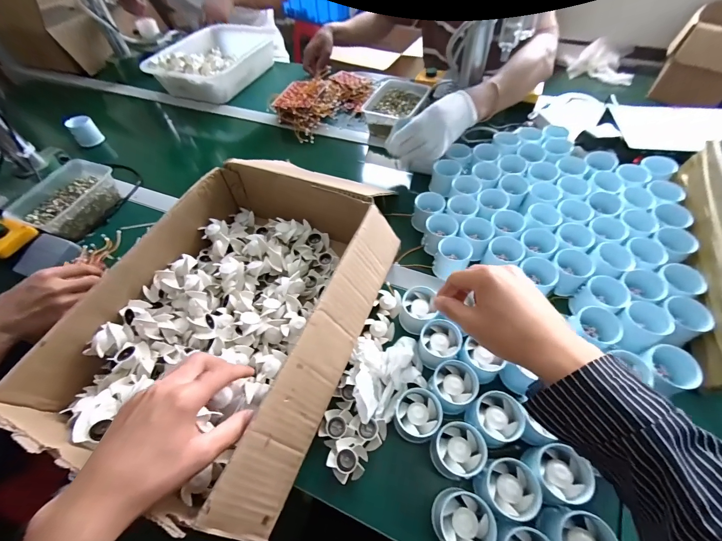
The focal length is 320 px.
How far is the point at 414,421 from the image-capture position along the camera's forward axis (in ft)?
1.192

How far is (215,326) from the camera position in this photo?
17.03 inches

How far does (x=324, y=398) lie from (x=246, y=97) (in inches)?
37.15

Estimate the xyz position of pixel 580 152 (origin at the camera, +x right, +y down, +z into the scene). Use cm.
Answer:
(43.3, -23.3, 62.5)

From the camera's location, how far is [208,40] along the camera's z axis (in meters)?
1.053

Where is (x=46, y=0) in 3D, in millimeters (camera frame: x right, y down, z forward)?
(-1050, -905, 1060)

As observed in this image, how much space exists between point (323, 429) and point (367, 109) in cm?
67.5

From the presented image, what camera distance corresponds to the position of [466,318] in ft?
1.039

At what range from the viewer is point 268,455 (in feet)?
0.995

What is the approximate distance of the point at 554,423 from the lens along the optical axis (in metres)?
0.250

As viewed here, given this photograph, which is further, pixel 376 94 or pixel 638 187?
pixel 376 94

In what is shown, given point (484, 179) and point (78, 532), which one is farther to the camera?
point (484, 179)

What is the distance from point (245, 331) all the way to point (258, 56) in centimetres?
92.5

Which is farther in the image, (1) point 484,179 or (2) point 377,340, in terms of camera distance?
(1) point 484,179

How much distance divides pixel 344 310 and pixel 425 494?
22.8 cm

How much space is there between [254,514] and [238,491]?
32 millimetres

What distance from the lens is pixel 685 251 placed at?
47.9cm

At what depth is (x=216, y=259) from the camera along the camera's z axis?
1.668 feet

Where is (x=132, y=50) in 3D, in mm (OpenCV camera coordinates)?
(-739, -711, 1023)

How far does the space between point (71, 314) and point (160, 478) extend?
0.260 meters

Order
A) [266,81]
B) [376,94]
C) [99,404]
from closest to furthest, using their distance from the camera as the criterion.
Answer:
[99,404] → [376,94] → [266,81]

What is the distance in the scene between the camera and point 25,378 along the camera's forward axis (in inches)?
13.72

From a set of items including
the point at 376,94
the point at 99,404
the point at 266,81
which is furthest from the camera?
the point at 266,81
